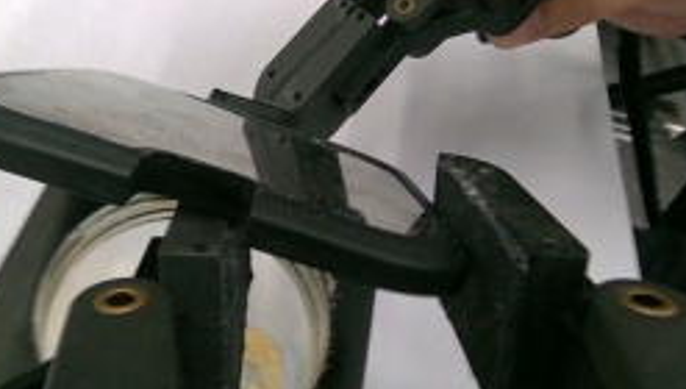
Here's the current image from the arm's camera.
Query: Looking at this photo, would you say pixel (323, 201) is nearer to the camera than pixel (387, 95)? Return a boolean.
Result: true
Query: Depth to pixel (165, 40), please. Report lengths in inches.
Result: 10.4
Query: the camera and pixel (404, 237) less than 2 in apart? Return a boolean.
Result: false
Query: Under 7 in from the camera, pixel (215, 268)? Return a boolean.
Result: true
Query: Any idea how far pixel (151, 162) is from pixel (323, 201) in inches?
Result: 1.0
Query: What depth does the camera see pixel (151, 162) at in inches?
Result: 3.1
